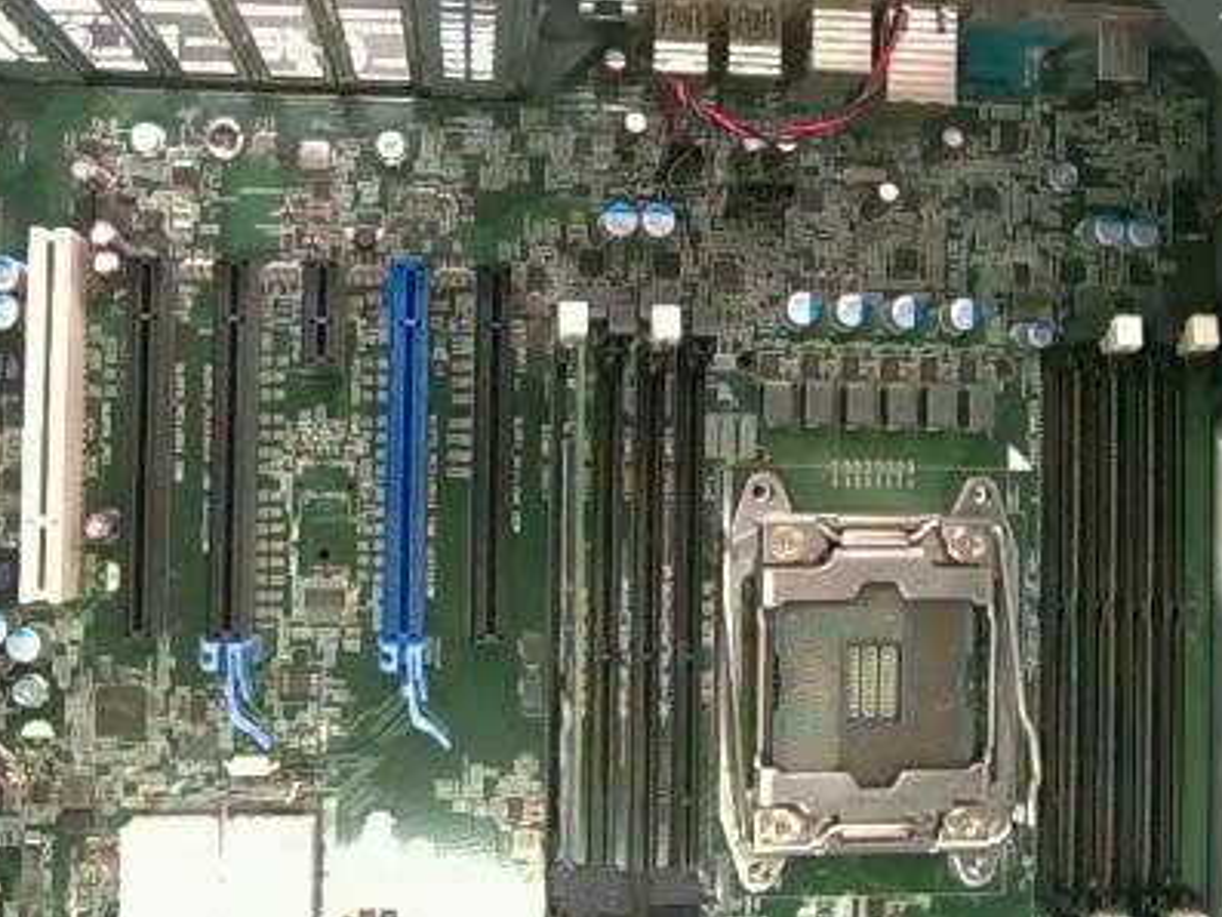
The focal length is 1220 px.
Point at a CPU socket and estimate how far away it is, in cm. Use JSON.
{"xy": [872, 693], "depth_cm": 30.2}
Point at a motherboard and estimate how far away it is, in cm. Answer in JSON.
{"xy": [463, 503], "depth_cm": 29.7}
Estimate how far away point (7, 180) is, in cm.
29.0
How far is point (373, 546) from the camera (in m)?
0.295
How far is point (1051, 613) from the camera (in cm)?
30.5
